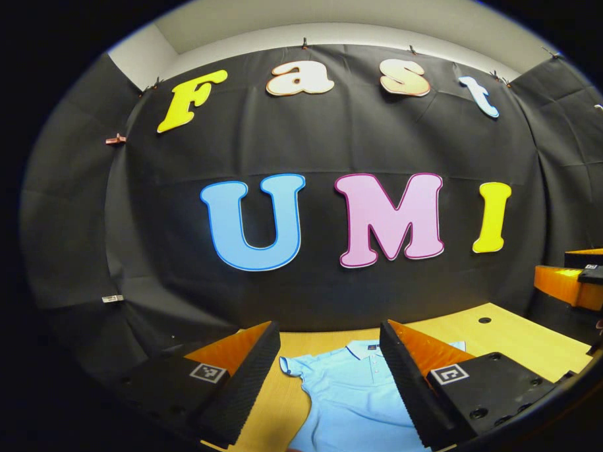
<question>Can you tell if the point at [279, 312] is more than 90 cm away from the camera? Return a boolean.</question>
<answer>false</answer>
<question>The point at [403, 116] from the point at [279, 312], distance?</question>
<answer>The distance of the point at [403, 116] from the point at [279, 312] is about 92.2 cm.</answer>
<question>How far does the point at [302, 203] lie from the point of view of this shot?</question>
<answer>From where the picture was taken, the point at [302, 203] is about 63.6 cm away.</answer>
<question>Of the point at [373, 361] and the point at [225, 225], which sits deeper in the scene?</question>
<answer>Between the point at [373, 361] and the point at [225, 225], the object deeper in the scene is the point at [225, 225].</answer>
